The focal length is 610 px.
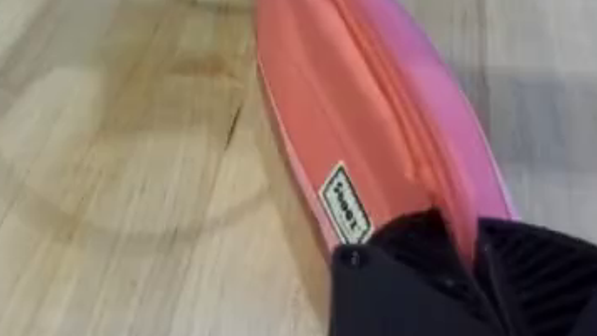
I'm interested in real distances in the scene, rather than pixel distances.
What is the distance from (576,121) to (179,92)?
216 mm

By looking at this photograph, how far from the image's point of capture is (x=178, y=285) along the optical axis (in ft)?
0.893

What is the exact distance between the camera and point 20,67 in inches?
13.71

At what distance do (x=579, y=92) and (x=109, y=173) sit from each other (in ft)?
0.842

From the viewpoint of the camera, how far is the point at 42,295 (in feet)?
0.885

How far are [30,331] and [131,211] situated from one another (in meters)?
0.067

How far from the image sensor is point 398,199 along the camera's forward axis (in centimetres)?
20.6

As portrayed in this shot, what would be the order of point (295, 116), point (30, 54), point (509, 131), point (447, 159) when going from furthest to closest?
point (30, 54), point (509, 131), point (295, 116), point (447, 159)

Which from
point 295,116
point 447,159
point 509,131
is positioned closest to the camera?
point 447,159

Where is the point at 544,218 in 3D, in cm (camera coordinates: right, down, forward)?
(11.8, 2.4, 28.9)

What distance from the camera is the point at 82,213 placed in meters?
0.294

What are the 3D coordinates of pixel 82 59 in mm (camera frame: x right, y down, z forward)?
(-123, -62, 352)

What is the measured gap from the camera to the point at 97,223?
0.291 metres

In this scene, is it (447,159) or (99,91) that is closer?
(447,159)

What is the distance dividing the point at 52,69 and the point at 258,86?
117 mm

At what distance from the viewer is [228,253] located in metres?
0.280

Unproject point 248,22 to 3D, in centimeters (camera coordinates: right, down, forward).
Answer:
(-3.0, -8.8, 36.9)

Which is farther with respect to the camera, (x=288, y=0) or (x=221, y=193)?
(x=221, y=193)

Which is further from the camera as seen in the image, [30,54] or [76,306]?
[30,54]

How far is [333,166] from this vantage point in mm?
231

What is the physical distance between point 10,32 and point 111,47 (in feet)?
0.204

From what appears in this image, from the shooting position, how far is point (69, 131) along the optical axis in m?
0.322

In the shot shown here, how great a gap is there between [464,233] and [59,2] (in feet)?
0.992
